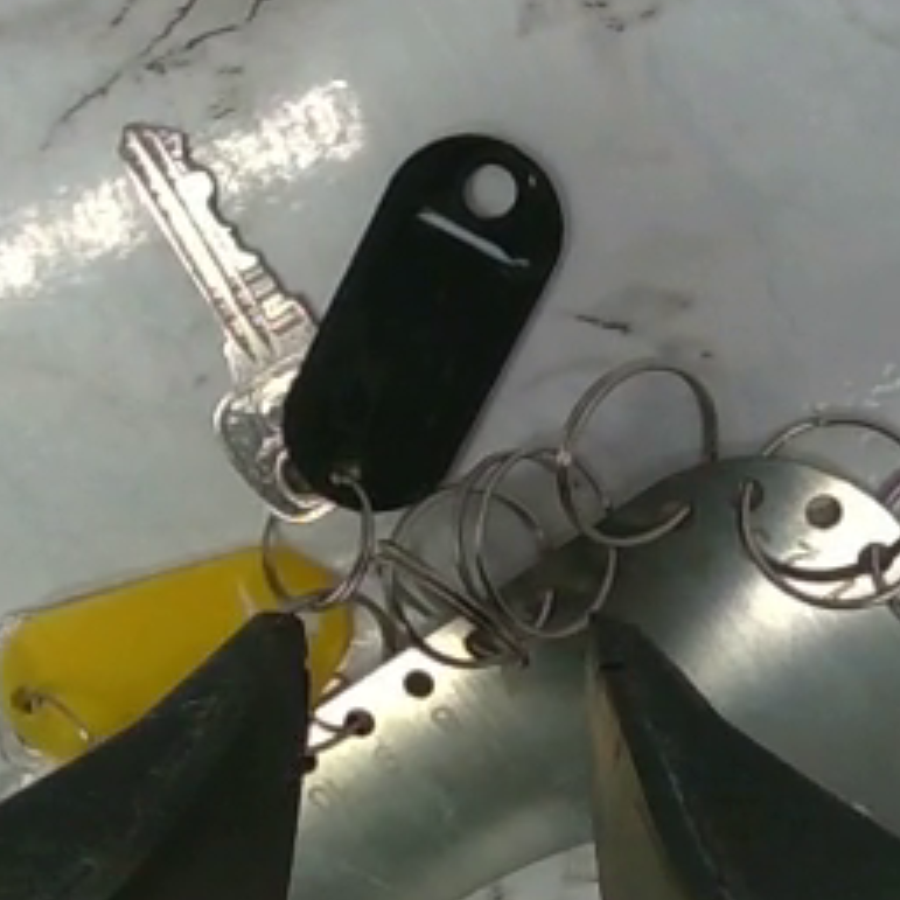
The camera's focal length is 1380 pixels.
(1) Toward the yellow tag at pixel x=85, y=663: must the black-tagged key at pixel x=460, y=253 shift left or right in the frame?
Solution: left
(2) Is the black-tagged key at pixel x=460, y=253 too big across to fit between gripper fingers set to 1 centimetre? (yes/no)
Solution: yes
(3) To get to the black-tagged key at pixel x=460, y=253, what vertical direction in the photo does the yellow tag at pixel x=85, y=663 need to move in?
Solution: up
